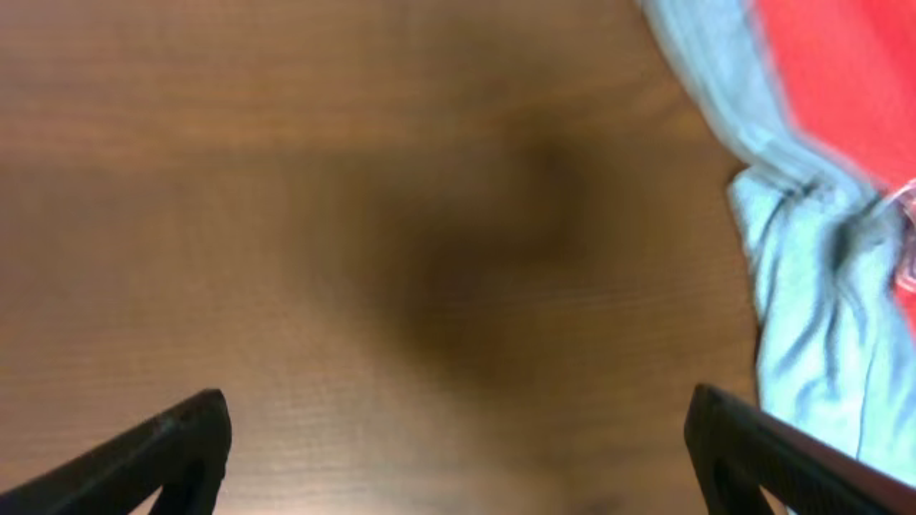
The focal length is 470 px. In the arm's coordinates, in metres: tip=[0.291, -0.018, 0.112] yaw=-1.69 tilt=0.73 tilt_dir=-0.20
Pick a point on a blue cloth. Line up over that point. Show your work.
Blue cloth: pixel (819, 223)
Going straight down, the gripper lands at: (433, 411)
Error right in the image ≈ 0.198 m
Error up in the image ≈ 0.094 m
Image right, in the arm's axes = (cos(yaw), sin(yaw)) = (cos(-1.69), sin(-1.69)) = (-0.119, -0.993)
Image up, in the arm's axes = (-sin(yaw), cos(yaw)) = (0.993, -0.119)
Move = error right · image right + error up · image up = 0.198 · (-0.119, -0.993) + 0.094 · (0.993, -0.119) = (0.070, -0.208) m
Target = tip + move = (0.291, -0.018) + (0.070, -0.208) = (0.361, -0.226) m
Length of the move = √(0.070² + (-0.208)²) = 0.219 m
Already lined up (within 0.02 m)? 0.219 ≥ 0.02, so no
